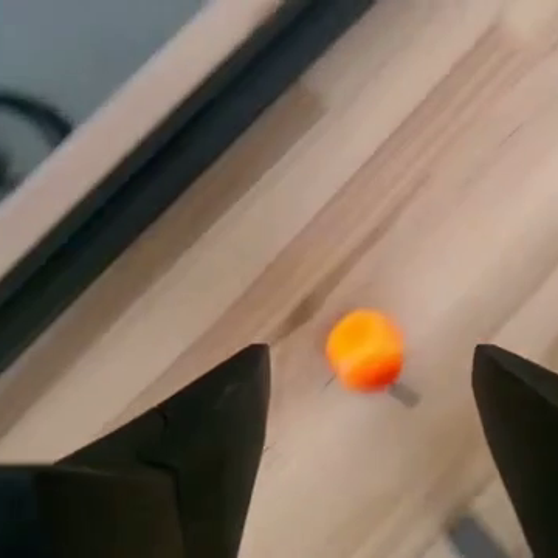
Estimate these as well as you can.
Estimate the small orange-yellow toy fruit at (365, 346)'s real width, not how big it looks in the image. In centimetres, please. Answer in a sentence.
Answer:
The width of the small orange-yellow toy fruit at (365, 346) is 2.8 centimetres.
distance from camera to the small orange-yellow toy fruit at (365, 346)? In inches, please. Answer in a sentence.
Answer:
Seen from the camera, the small orange-yellow toy fruit at (365, 346) lies at a depth of 7.1 inches.
